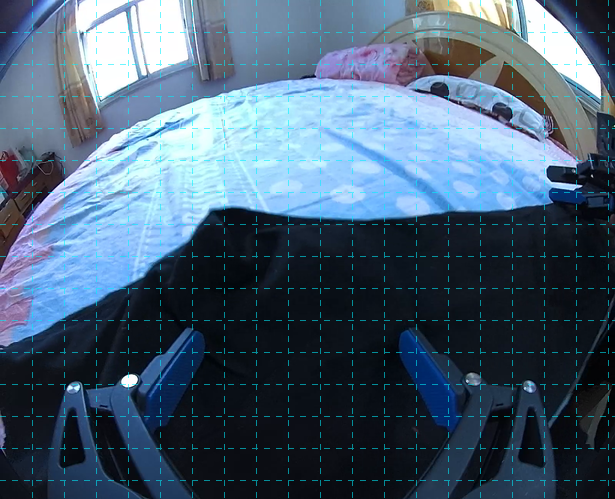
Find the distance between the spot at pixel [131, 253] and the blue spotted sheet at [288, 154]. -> 0.213m
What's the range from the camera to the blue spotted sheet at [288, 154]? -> 0.271m
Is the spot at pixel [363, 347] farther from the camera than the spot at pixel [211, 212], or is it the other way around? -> the spot at pixel [211, 212]
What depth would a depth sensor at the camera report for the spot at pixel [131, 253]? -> 0.177m
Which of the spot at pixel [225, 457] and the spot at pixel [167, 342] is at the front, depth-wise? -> the spot at pixel [225, 457]
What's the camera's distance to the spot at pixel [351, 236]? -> 0.143m
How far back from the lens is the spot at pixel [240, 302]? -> 0.123m
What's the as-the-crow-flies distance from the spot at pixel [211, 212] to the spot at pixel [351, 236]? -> 0.088m
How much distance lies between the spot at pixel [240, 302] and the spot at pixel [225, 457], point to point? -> 0.083m
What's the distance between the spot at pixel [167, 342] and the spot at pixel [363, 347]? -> 0.099m
